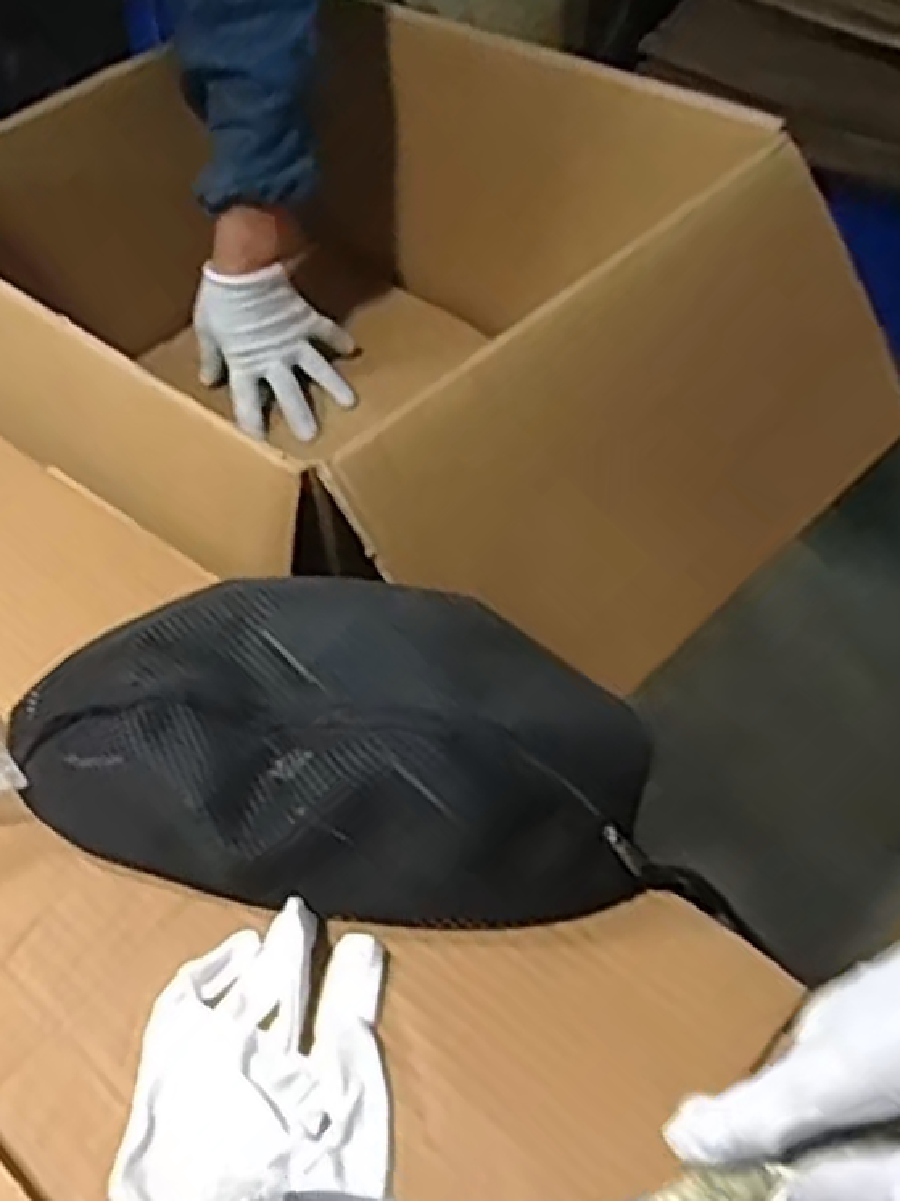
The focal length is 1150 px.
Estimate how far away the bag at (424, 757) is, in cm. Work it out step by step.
Edges: (10, 718), (750, 937)
True size ≈ 33.4 cm
Size in the image = √((750 − 10)² + (937 − 718)²) = 772 px
Distance from the camera = focal length × true size / size in the image = 1150 × 33.4 / 772 = 49.8 cm
